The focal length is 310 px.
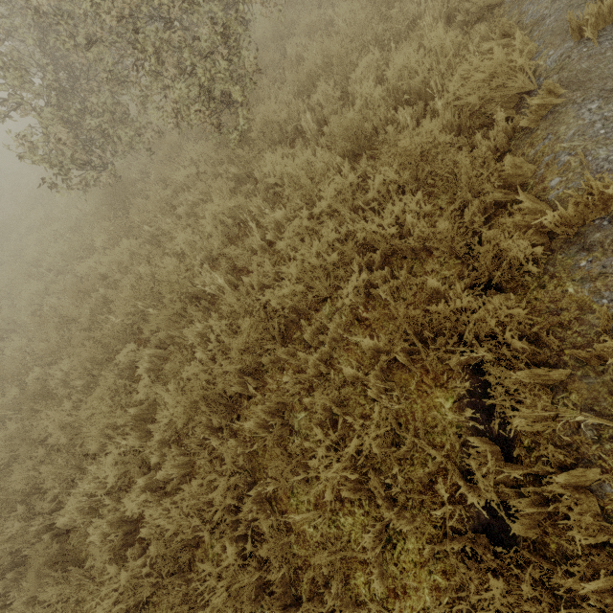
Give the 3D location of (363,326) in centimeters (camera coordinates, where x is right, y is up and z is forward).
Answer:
(61, -21, 328)

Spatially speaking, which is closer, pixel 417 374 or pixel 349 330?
pixel 417 374

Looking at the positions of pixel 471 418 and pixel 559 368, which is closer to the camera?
pixel 559 368

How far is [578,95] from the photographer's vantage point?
8.76ft

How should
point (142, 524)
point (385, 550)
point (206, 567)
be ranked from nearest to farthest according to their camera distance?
point (385, 550) → point (206, 567) → point (142, 524)

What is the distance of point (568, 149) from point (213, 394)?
164 inches

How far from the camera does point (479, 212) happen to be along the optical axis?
3.05 metres

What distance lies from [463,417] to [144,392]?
13.0 ft

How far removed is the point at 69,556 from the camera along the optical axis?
379 centimetres

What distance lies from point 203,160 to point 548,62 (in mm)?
4990

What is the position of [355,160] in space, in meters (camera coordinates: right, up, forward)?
(0.70, 2.07, 4.34)

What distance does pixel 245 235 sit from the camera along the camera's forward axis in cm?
488

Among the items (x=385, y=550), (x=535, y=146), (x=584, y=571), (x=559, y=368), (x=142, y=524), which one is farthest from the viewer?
(x=142, y=524)

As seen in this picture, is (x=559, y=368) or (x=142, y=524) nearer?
(x=559, y=368)

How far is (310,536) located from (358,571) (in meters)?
0.47

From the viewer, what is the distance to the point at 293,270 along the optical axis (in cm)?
327

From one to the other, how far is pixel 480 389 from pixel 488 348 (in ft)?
1.21

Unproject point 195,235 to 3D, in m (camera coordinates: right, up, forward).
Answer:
(-1.85, 1.19, 5.12)

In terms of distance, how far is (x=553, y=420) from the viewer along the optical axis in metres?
2.17

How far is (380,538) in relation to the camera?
2.41m

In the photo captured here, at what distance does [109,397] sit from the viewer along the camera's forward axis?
448 cm

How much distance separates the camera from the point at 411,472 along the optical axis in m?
2.55

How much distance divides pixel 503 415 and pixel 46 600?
5.24 meters
